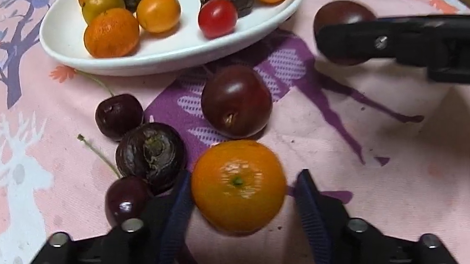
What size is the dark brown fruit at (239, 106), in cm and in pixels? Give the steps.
Real size: about 3.8 cm
Edge pixels: (215, 74), (259, 132)
Size in pixels = sqrt((259 - 215)^2 + (132 - 74)^2) = 73 px
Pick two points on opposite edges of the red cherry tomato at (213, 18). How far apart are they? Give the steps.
Real size: about 3.0 cm
Edge pixels: (198, 23), (237, 11)
Size in pixels = sqrt((237 - 198)^2 + (23 - 11)^2) = 41 px
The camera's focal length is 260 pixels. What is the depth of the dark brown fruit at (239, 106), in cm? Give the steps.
Distance = focal length * real size / size in pixels = 260 * 3.8 / 73 = 13.5 cm
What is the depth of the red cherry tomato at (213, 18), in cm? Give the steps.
Distance = focal length * real size / size in pixels = 260 * 3.0 / 41 = 19.0 cm
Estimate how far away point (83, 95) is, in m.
0.164
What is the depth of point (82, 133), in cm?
14.6
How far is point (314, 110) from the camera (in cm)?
16.1
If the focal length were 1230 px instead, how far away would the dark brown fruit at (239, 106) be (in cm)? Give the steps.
Distance = focal length * real size / size in pixels = 1230 * 3.8 / 73 = 64.0 cm
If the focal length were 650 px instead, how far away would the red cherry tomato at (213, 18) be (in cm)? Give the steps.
Distance = focal length * real size / size in pixels = 650 * 3.0 / 41 = 47.6 cm
